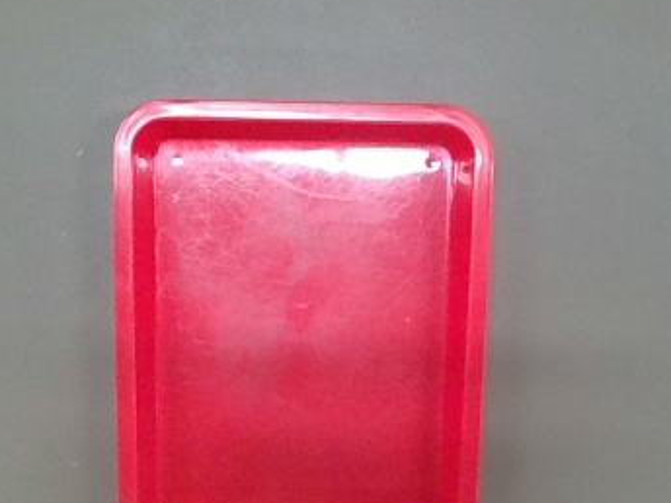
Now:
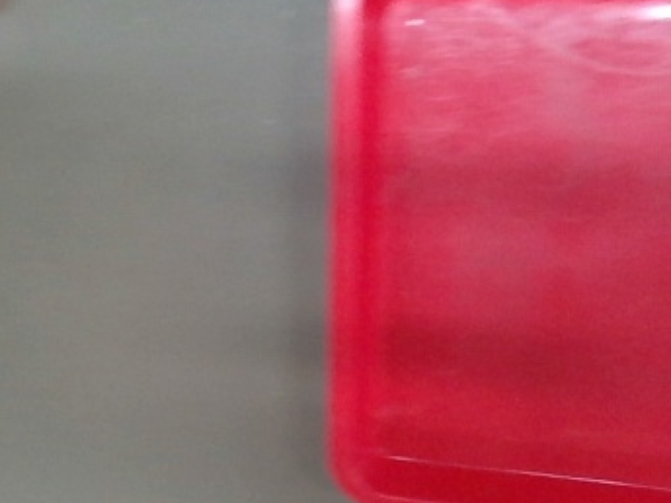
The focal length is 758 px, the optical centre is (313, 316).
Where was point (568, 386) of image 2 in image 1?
[311, 438]
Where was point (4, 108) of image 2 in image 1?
out of view
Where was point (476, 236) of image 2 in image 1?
[231, 321]
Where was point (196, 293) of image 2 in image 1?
[0, 379]
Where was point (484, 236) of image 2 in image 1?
[237, 321]
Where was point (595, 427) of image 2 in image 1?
[335, 471]
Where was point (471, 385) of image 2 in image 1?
[235, 443]
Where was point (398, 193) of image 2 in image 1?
[169, 290]
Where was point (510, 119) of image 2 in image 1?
[250, 232]
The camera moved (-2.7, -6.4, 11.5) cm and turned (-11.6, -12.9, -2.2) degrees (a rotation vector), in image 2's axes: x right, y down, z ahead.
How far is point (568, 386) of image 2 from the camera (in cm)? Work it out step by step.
Same point in image 1: (311, 438)
Lens distortion: small
With the camera's turn undone = (311, 438) rotated by (11.6, 12.9, 2.2) degrees = (482, 287)
Shift in y = 287 − 386 = -99 px
Pixels from centre = 287 − 316 = -29 px
Depth = (focal length × move down − pixels from centre × move ahead) ÷ shift = (758 × (-6.4) − (-29) × 11.5) ÷ (-99) = (-4851.2 − (-333.5)) ÷ (-99) = -4517.7 ÷ (-99) = 45.6 cm
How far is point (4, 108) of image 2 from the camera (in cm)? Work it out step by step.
Same point in image 1: out of view, so can't triangulate
Depth by eye ≈ 48.2 cm
